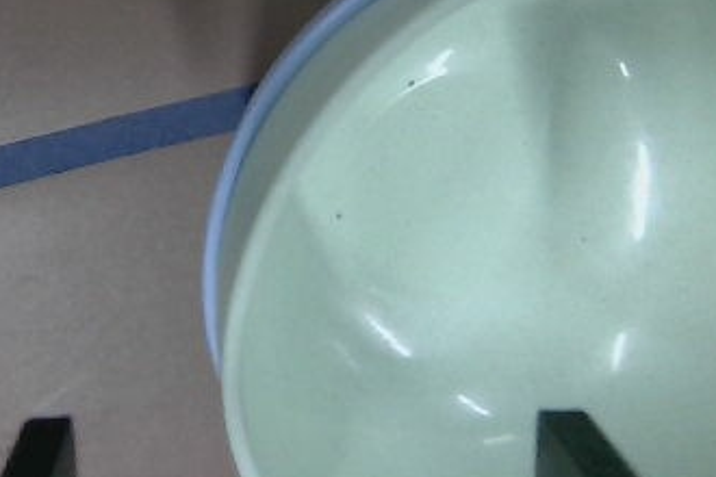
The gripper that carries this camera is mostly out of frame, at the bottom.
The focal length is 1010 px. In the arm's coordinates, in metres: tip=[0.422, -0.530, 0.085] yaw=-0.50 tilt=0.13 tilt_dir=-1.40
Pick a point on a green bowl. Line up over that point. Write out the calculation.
Green bowl: at (593, 170)
Where the gripper would land: (272, 347)
Gap right in the picture ≈ 0.081 m
Gap up in the picture ≈ 0.021 m
Picture right, in the arm's axes = (cos(yaw), sin(yaw)) = (cos(-0.50), sin(-0.50)) = (0.878, -0.479)
Picture up, in the arm's axes = (-sin(yaw), cos(yaw)) = (0.479, 0.878)
Move = gap right × picture right + gap up × picture up = 0.081 × (0.878, -0.479) + 0.021 × (0.479, 0.878) = (0.081, -0.020) m
New position = tip + move = (0.422, -0.530) + (0.081, -0.020) = (0.503, -0.550) m
Distance to move = √(0.081² + (-0.020)²) = 0.083 m
Lined up before the move (within 0.02 m)? 0.083 ≥ 0.02, so no
